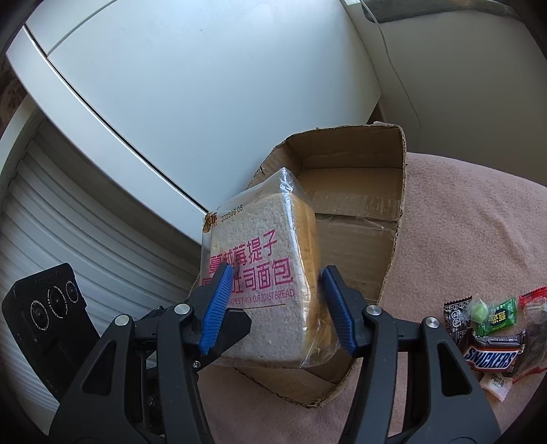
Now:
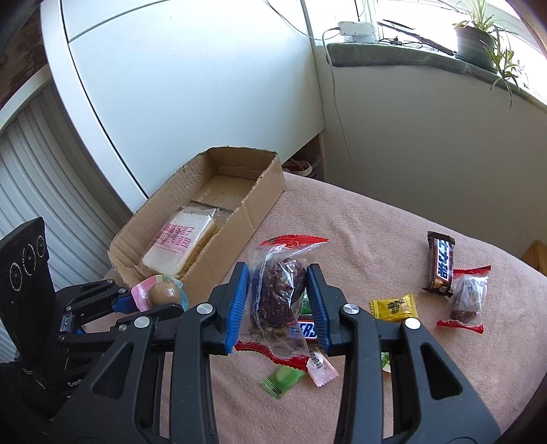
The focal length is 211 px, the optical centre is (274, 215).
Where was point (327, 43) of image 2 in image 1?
[361, 1]
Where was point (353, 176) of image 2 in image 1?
[424, 141]
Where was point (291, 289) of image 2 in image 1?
moved
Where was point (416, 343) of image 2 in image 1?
on the gripper
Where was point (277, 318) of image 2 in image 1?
moved
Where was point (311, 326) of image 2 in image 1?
[500, 351]
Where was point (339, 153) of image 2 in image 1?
[404, 118]
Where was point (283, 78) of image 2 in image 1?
[332, 43]
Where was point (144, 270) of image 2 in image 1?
hidden
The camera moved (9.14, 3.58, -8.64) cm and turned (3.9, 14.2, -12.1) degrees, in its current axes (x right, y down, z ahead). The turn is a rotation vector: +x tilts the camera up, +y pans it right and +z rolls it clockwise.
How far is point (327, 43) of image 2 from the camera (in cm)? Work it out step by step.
In image 1: (361, 1)
Lens distortion: too large to triangulate
Depth ~ 48.0 cm
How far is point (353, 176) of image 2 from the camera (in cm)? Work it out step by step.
In image 1: (424, 141)
Lens distortion: too large to triangulate
Depth ~ 76.7 cm
